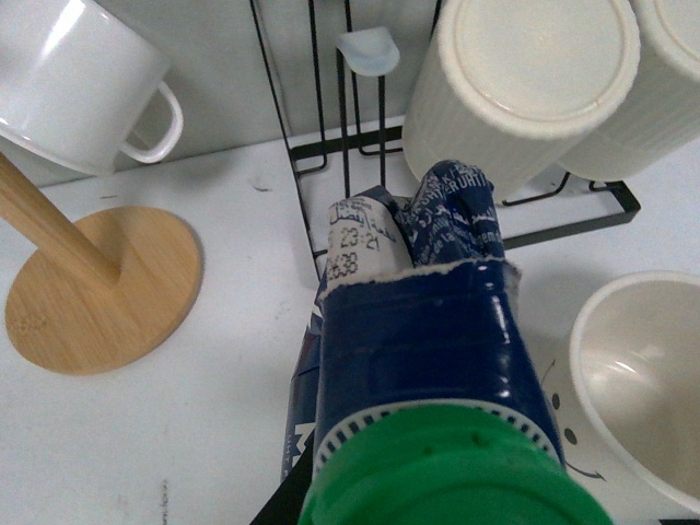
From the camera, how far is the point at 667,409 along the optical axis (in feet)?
0.735

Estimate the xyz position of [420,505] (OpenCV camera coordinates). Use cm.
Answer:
(0.8, 2.6, 4.7)

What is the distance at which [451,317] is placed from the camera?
5.1cm

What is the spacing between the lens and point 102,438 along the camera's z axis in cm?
24.6

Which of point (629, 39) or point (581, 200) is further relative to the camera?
point (581, 200)

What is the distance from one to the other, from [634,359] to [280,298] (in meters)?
0.212

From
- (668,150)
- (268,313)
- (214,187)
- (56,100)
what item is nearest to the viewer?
(56,100)

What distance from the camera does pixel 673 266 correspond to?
0.283 meters

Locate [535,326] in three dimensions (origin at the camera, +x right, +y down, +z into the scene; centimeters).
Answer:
(11.4, 3.5, 26.7)

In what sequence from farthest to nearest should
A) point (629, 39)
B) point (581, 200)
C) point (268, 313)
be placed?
point (581, 200), point (268, 313), point (629, 39)

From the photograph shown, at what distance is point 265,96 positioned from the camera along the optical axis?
31.4 centimetres

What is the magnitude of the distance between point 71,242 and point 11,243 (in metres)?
0.125

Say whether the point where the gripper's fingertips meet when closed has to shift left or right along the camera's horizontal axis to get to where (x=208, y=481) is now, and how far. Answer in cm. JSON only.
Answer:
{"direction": "left", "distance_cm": 8.4}

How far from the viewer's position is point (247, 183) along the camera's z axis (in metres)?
0.343

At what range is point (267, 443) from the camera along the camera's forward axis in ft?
0.783

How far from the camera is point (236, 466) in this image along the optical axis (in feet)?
0.765

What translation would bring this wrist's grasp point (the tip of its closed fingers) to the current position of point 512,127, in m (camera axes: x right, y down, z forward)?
(0.050, -0.073, 0.055)

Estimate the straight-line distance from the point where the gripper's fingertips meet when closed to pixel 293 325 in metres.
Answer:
0.181

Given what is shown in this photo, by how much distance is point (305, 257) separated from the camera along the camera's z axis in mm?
303

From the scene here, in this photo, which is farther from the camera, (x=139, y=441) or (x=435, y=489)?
(x=139, y=441)

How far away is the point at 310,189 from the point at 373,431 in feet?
0.957

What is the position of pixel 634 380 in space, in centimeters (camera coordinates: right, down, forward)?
(15.8, 6.1, 24.0)

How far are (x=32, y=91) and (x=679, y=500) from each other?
276mm

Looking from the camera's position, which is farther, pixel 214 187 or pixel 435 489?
pixel 214 187

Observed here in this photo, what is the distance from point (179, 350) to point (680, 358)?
0.274m

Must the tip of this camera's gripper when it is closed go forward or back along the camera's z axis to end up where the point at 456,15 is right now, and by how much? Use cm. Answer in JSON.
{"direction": "forward", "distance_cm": 5.8}

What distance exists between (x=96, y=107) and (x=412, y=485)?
0.211 meters
